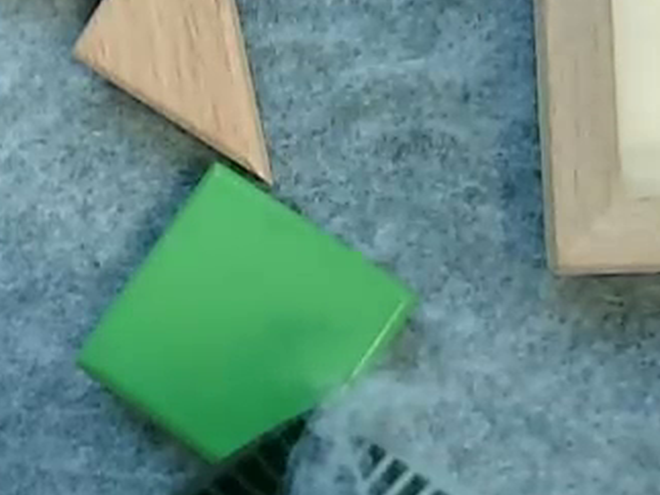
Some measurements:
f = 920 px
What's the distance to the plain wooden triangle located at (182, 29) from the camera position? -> 13.7 centimetres.
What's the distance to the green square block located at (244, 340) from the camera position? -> 12.9 centimetres.
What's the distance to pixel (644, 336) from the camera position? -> 13.3 centimetres.
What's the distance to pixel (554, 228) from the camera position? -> 12.7 centimetres.
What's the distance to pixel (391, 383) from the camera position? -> 13.6 centimetres.
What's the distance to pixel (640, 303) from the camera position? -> 13.4 centimetres.
